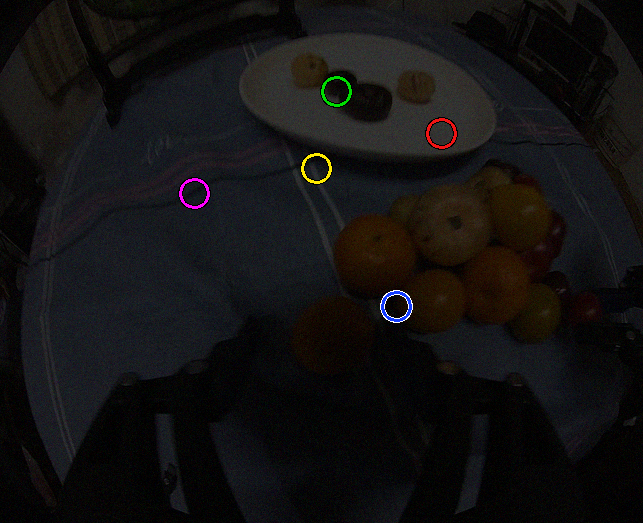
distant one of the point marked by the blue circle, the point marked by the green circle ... point marked by the green circle
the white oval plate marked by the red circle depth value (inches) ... 7
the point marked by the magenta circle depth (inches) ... 7
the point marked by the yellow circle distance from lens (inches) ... 7
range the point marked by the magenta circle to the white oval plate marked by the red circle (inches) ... 9
